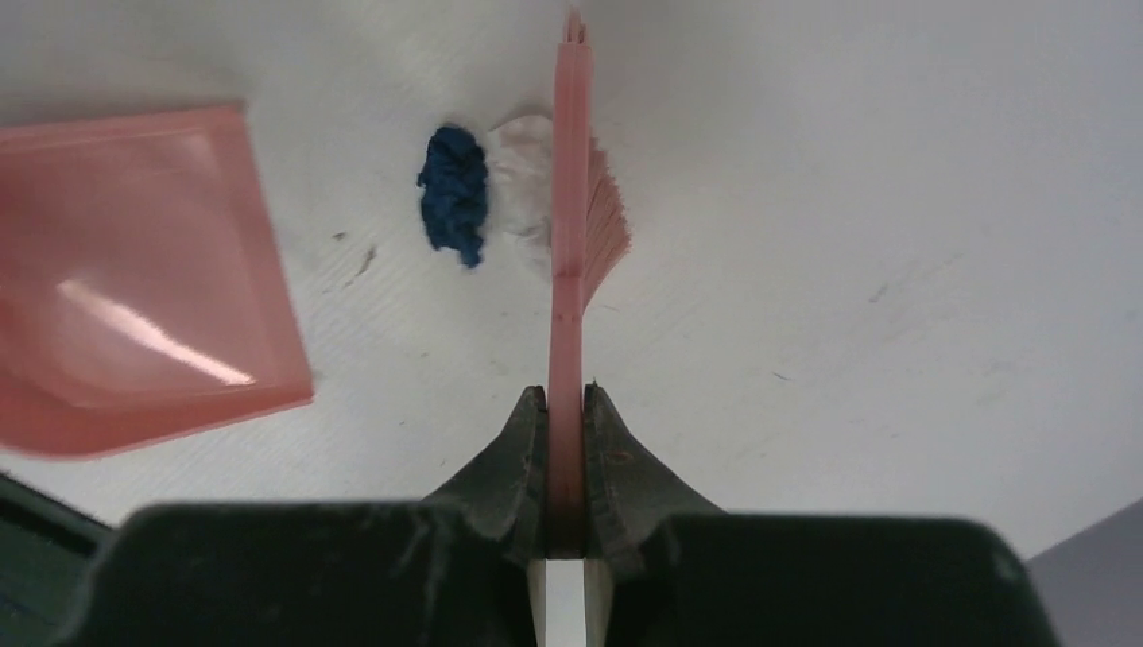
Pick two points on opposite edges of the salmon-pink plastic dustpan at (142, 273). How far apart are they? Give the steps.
Real size ~ 15.3 cm
Opposite edges: (127, 117), (158, 439)
Size in pixels = sqrt((158 - 127)**2 + (439 - 117)**2) = 323 px
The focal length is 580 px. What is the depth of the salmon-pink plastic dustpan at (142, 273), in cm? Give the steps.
Depth = focal length * real size / size in pixels = 580 * 15.3 / 323 = 27.5 cm
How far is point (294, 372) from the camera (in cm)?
29.9
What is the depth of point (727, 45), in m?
0.246
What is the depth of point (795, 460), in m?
0.363
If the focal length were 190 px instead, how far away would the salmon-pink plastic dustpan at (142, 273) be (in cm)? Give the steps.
Depth = focal length * real size / size in pixels = 190 * 15.3 / 323 = 9.0 cm
